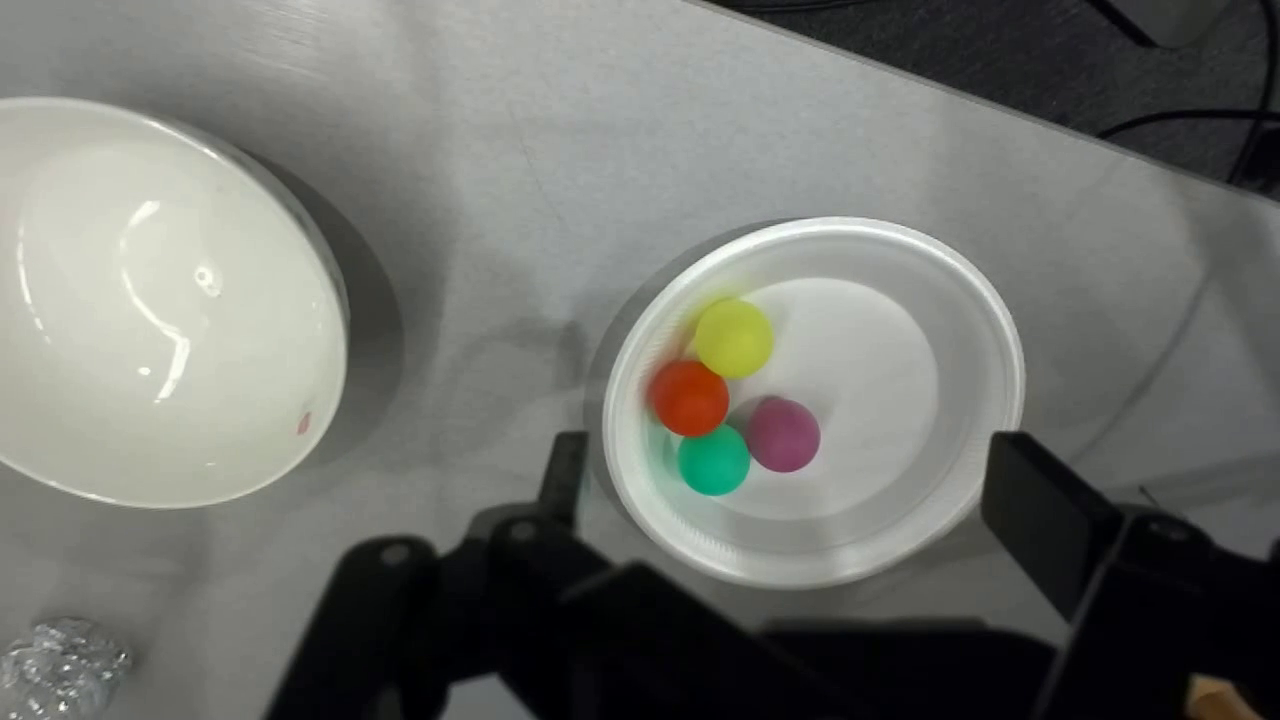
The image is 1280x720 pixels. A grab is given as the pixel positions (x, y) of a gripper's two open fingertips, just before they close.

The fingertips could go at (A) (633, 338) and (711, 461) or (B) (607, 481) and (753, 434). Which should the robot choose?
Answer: B

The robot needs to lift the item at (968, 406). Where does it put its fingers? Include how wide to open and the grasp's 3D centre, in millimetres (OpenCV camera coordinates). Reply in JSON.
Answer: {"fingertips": [[592, 393], [753, 411]], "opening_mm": 90, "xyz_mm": [17, 21, 403]}

